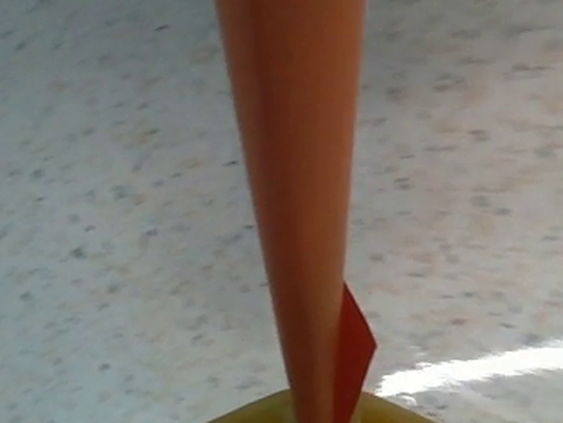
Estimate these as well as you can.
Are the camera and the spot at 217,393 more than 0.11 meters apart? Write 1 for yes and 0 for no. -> 1
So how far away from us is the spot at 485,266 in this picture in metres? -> Around 0.181 meters.
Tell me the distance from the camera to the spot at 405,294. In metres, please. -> Around 0.190 meters.
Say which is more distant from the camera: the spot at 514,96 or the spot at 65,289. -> The spot at 65,289.
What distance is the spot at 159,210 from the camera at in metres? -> Around 0.208 meters.
